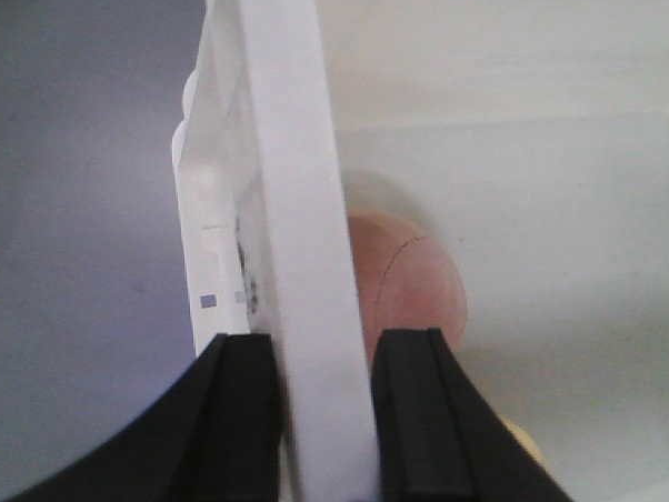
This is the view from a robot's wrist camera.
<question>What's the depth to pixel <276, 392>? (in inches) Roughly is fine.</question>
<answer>4 in</answer>
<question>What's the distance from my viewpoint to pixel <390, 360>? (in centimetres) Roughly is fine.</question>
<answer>10 cm</answer>
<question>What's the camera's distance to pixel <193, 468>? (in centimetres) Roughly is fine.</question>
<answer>8 cm</answer>
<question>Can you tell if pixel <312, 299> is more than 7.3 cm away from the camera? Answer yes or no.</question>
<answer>Yes</answer>
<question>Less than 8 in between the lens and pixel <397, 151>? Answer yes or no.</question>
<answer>No</answer>
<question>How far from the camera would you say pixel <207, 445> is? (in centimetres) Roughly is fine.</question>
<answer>8 cm</answer>
